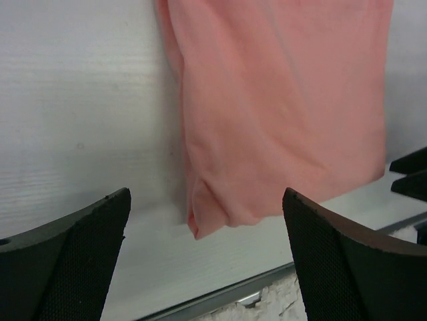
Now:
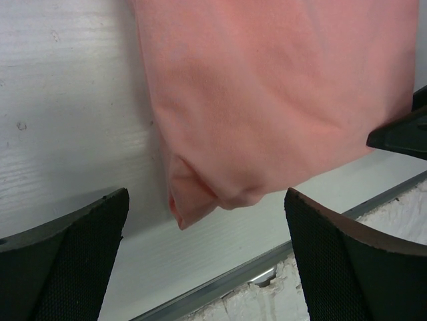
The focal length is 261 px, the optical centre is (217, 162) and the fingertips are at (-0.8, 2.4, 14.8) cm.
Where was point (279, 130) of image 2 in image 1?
[276, 166]
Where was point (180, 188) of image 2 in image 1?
[200, 204]
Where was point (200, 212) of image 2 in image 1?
[212, 226]
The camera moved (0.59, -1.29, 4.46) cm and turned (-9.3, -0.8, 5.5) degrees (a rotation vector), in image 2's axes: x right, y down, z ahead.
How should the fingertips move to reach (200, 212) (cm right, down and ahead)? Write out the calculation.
In image 1: (212, 226)
Lens distortion: small
Without the rotation = (212, 226) rotated by (9.3, 0.8, -5.5) degrees = (220, 183)
Disparity in y = 183 - 212 = -29 px
Pixels from centre = 183 - 162 = 21 px
Depth = (focal length · move down - pixels from centre · move ahead) / disparity = (261 · (-1.29) - 21 · 4.46) / (-29) = (-336.69 - 93.66) / (-29) = -430.35 / (-29) = 14.8 cm
Right of the camera = (x - centre x) · depth / focal length = (200 - 217) · 14.8 / 261 = -1.0 cm
Down from the camera = (y - centre y) · depth / focal length = (212 - 162) · 14.8 / 261 = 2.8 cm
From the fingertips = (right, down, depth) - fingertips = (-1.0, 2.8, 14.8) - (-0.8, 2.4, 14.8) = (-0.2, 0.4, 0.0) cm
Would closing now pinch that exact spot? yes
